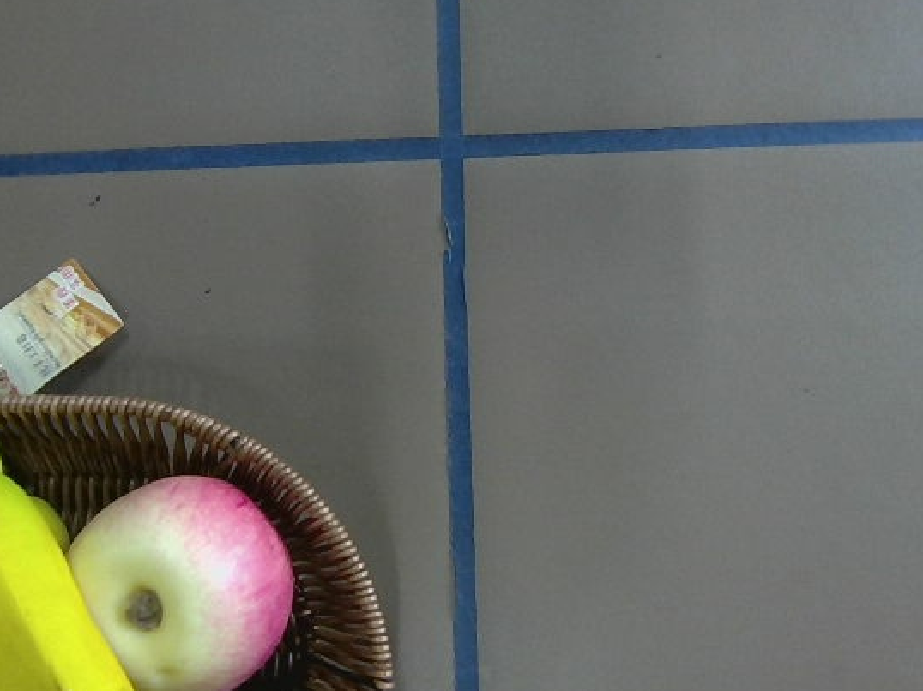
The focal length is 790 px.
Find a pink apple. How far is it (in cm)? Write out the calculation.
Position in the image: (180, 566)
Edges: (136, 490), (246, 678)
Size in pixels = sqrt((246 - 136)^2 + (678 - 490)^2) = 218 px
Physical size: about 7.7 cm
Depth = focal length * physical size / size in pixels = 790 * 7.7 / 218 = 27.9 cm
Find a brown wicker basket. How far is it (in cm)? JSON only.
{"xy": [78, 453], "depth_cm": 33.1}
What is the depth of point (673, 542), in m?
0.343
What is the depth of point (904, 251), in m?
0.344
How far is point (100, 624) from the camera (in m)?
0.265
